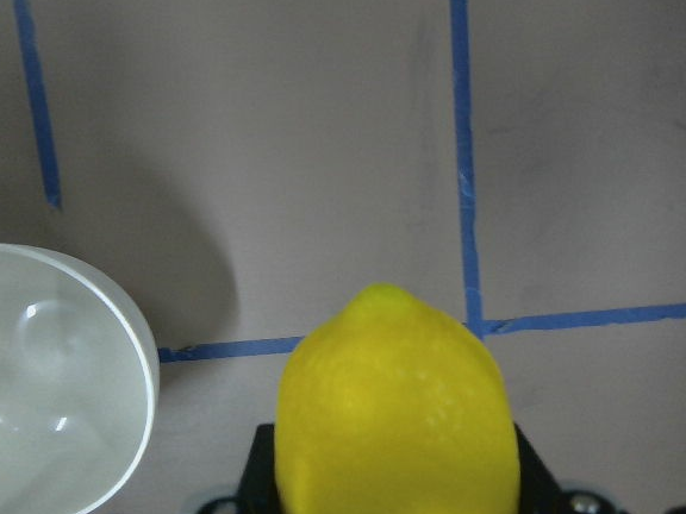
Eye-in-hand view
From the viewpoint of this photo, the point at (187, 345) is 0.343 meters away.
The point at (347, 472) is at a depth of 0.118 meters.
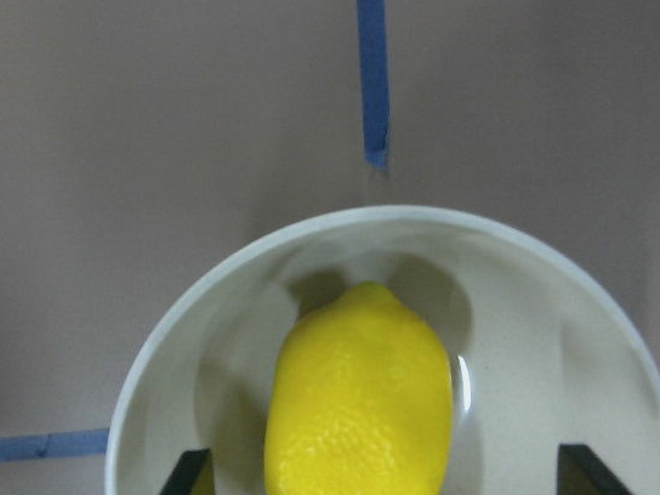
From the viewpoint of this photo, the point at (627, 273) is 0.209 meters away.
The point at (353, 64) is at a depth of 0.200 meters.
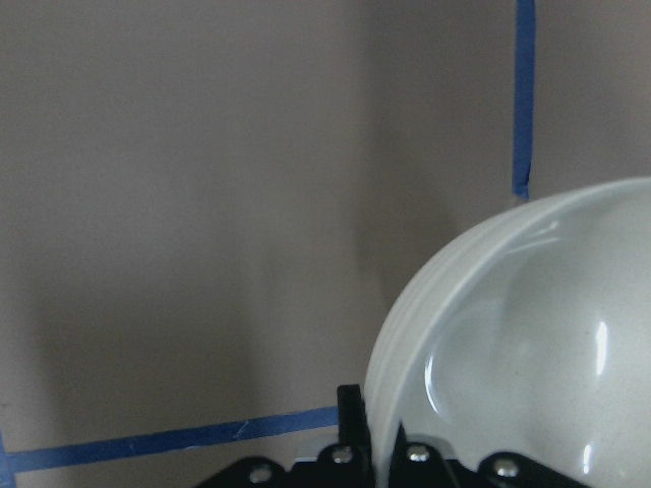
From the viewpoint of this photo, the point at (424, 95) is 0.208 meters away.
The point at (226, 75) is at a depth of 0.193 meters.
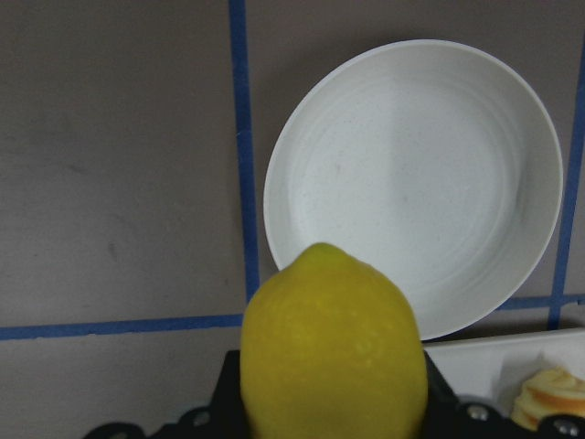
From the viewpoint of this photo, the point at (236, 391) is 0.128 meters away.
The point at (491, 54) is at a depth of 0.278 meters.
